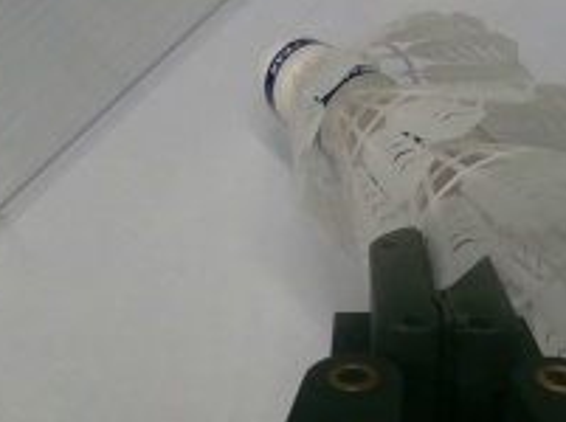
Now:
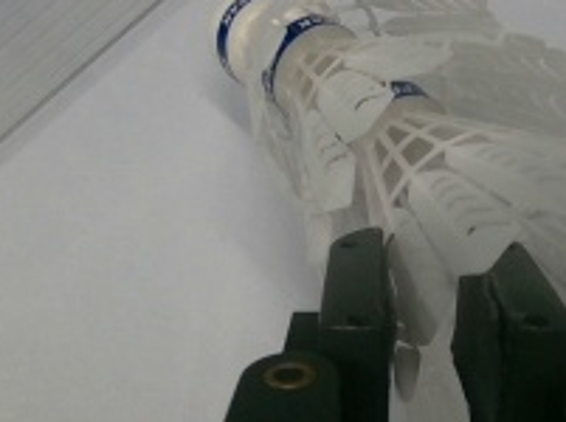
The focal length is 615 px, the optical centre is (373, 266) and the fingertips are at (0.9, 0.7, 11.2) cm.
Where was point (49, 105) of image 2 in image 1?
[103, 119]
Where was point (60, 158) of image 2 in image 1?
[114, 170]
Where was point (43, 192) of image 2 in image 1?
[100, 201]
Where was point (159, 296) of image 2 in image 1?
[207, 299]
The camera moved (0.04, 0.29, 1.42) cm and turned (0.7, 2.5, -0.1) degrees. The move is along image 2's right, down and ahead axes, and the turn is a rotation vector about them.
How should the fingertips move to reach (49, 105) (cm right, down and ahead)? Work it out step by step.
Match in image 1: (103, 119)
Lens distortion: small
Without the rotation = (103, 119) rotated by (-0.7, -2.5, 0.1) degrees = (71, 123)
Shift in x = 71 - 49 = 22 px
Pixels from centre = 71 - 373 = -302 px
Depth = (focal length * move right - pixels from centre * move ahead) / shift = (615 * 0.04 - (-302) * 1.42) / 22 = (24.6 - (-428.84)) / 22 = 453.44 / 22 = 20.6 cm
Right of the camera: about -11.0 cm
Down from the camera: about -5.5 cm
Offset = (right, down, depth) - fingertips = (-11.0, -5.5, 20.6) - (0.9, 0.7, 11.2) = (-11.9, -6.2, 9.4) cm
Between the fingers? no
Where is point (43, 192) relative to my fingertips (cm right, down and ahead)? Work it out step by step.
Match in image 1: (100, 201)
Lens distortion: small
Without the rotation = (100, 201) rotated by (-0.7, -2.5, 0.1) degrees = (68, 207)
Shift in x = 68 - 43 = 25 px
Pixels from centre = 68 - 373 = -305 px
Depth = (focal length * move right - pixels from centre * move ahead) / shift = (615 * 0.04 - (-305) * 1.42) / 25 = (24.6 - (-433.1)) / 25 = 457.7 / 25 = 18.3 cm
Right of the camera = (x - centre x) * depth / focal length = (43 - 373) * 18.3 / 615 = -9.8 cm
Down from the camera = (y - centre y) * depth / focal length = (192 - 266) * 18.3 / 615 = -2.2 cm
Offset = (right, down, depth) - fingertips = (-9.8, -2.2, 18.3) - (0.9, 0.7, 11.2) = (-10.7, -2.9, 7.1) cm
Between the fingers? no
